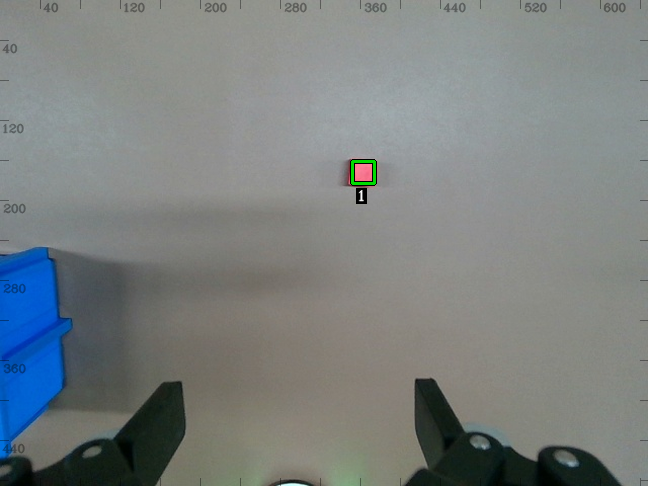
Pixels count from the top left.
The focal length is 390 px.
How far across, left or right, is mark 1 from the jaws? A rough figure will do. Maybe 7 centimeters to the right.
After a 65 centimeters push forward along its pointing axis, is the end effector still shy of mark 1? no
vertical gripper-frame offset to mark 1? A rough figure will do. Offset is 11 centimeters up.
